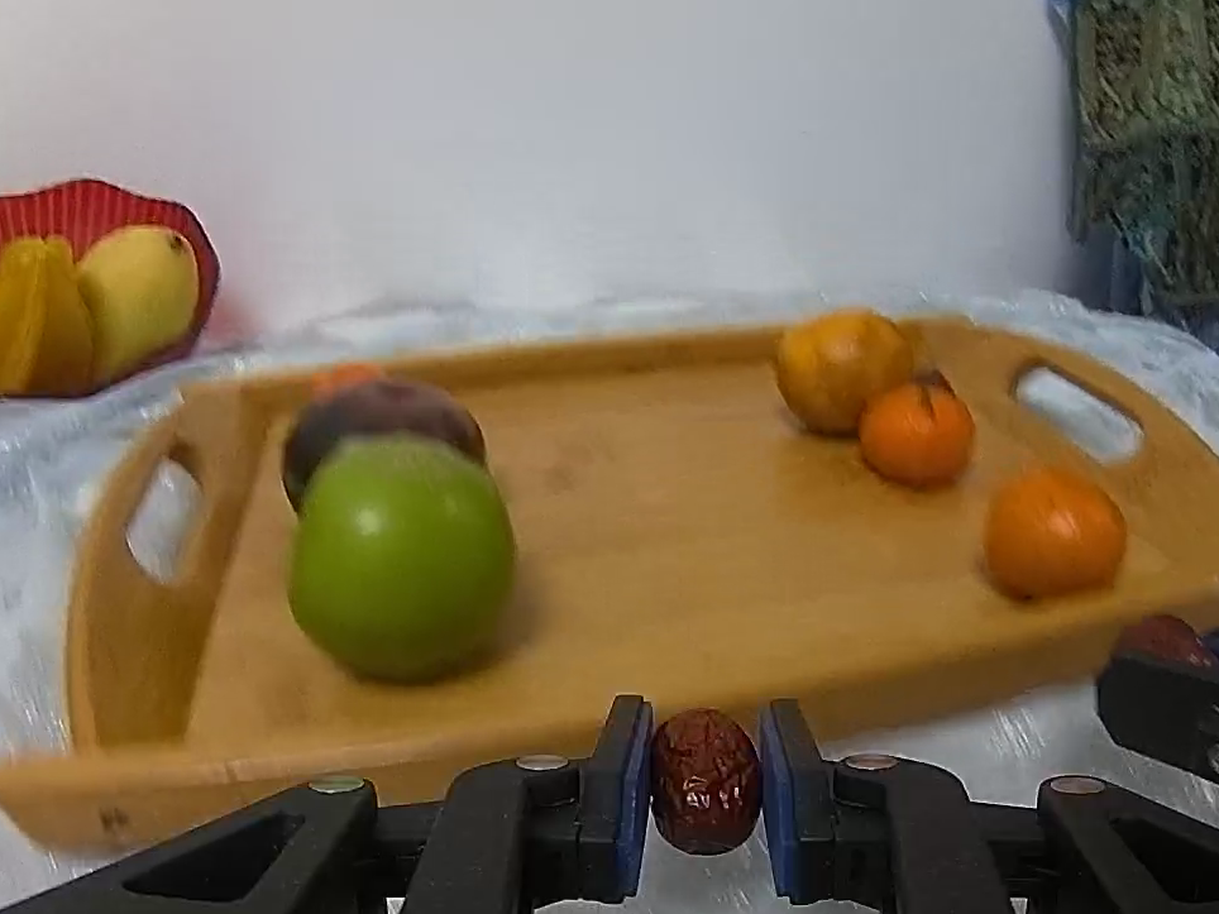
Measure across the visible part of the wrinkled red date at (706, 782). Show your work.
Real span ~ 2.1 cm
Edges: (702, 709), (710, 855)
Apparent span = sqrt((710 - 702)**2 + (855 - 709)**2) = 146 px
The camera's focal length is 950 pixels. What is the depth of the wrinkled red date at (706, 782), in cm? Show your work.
Distance from the camera = focal length * real span / apparent span = 950 * 2.1 / 146 = 13.7 cm
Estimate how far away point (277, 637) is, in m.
0.245
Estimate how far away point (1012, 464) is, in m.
0.349
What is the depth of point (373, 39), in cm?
58.5
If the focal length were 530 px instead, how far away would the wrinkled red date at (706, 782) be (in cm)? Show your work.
Distance from the camera = focal length * real span / apparent span = 530 * 2.1 / 146 = 7.6 cm
